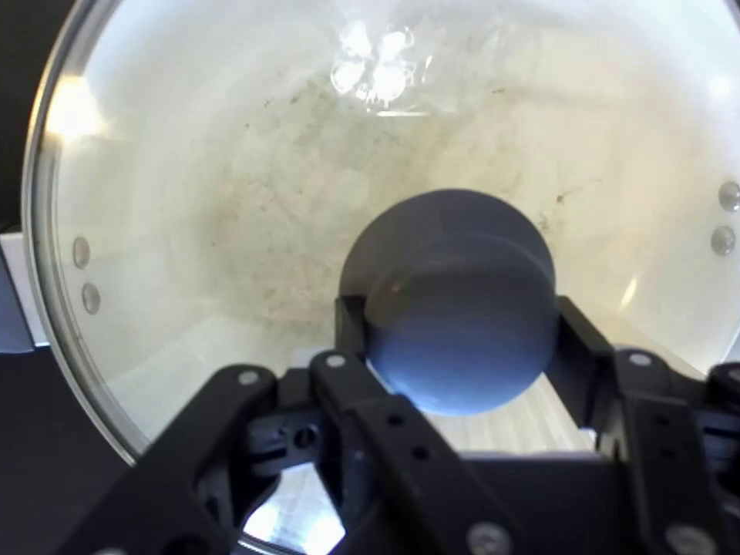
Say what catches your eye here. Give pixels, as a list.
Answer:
- lid [226,186]

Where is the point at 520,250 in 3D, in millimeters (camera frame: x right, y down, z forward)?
(41, -7, 154)

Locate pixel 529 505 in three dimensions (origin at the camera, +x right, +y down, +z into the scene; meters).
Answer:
(0.024, 0.035, 0.088)

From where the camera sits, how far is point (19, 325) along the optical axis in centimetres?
20.9

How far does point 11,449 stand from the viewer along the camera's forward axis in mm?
286

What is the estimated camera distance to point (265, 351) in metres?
0.218

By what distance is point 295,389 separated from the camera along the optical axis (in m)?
0.123

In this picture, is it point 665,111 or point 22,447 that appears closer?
point 665,111

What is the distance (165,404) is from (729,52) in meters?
0.231

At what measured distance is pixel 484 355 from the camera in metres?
0.151

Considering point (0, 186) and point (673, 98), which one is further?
point (0, 186)

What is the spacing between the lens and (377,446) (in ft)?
0.300

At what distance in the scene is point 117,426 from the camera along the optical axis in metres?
0.207

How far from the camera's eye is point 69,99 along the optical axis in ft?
0.585

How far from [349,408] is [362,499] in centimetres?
1.7

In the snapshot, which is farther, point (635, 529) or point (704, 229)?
point (704, 229)

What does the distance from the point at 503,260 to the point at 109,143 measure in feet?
0.444

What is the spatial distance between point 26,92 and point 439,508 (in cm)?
25.4
